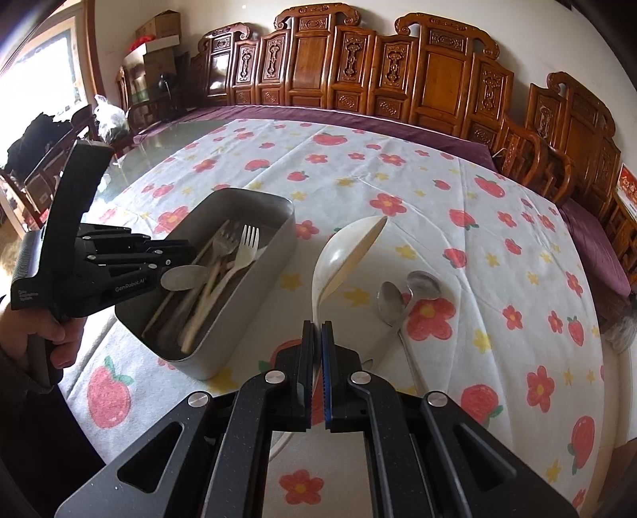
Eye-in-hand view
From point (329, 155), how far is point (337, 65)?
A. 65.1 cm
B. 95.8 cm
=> B
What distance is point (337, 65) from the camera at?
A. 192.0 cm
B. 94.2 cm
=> B
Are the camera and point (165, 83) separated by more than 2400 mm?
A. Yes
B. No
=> B
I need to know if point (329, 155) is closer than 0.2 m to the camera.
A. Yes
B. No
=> B
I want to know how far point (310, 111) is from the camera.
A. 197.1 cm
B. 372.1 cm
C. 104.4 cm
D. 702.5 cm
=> C
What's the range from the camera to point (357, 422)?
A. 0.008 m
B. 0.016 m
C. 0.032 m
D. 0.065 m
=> D
